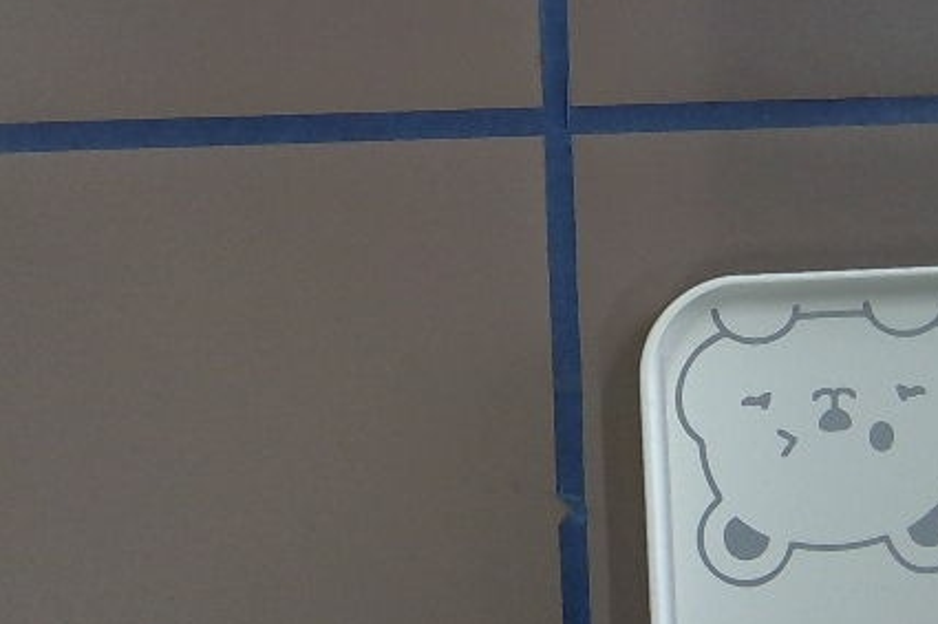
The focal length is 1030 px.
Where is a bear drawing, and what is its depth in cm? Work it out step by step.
Position in the image: (826, 422)
Endpoints: (827, 312), (840, 547)
Size in pixels = √((840 - 827)² + (547 - 312)²) = 235 px
Actual size ≈ 8.4 cm
Distance = focal length · actual size / size in pixels = 1030 · 8.4 / 235 = 36.8 cm
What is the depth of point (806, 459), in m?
0.36
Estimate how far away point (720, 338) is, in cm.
36.1
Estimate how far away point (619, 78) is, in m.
0.36
